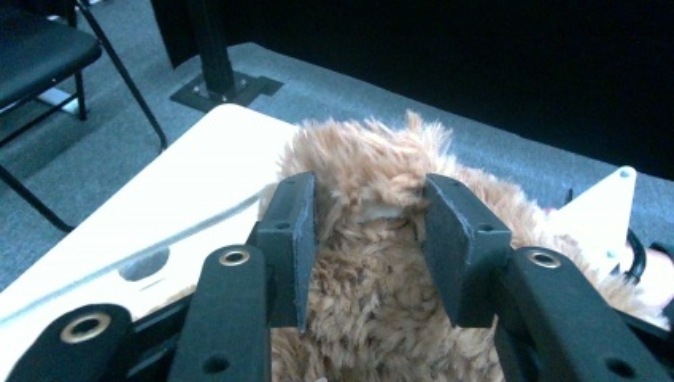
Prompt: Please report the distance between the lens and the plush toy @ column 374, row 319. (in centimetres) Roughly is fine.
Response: It's about 11 centimetres away.

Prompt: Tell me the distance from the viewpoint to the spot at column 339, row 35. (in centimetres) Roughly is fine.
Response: 127 centimetres from the camera.

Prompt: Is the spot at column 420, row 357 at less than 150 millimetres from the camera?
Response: yes

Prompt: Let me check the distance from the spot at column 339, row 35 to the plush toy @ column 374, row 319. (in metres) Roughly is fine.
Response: Around 1.31 metres.

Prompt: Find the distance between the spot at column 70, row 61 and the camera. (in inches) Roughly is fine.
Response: It's 33 inches away.

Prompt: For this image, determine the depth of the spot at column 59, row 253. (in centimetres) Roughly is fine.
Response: About 34 centimetres from the camera.

